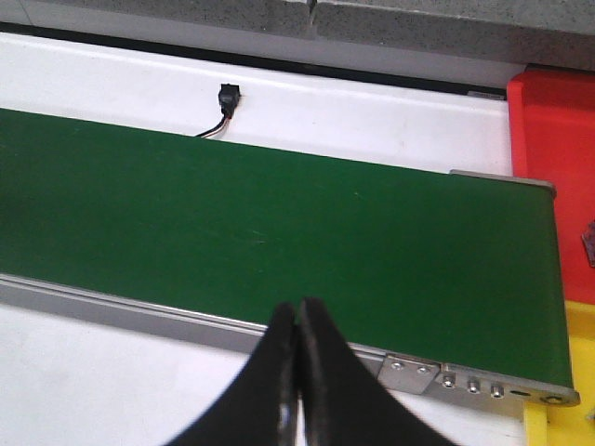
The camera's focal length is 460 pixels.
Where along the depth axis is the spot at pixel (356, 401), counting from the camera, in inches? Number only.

2.8

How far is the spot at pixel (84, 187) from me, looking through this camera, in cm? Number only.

36.0

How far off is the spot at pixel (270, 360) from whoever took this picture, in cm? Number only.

8.5

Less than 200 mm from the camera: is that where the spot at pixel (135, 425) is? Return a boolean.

False

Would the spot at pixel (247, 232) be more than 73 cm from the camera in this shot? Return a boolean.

False

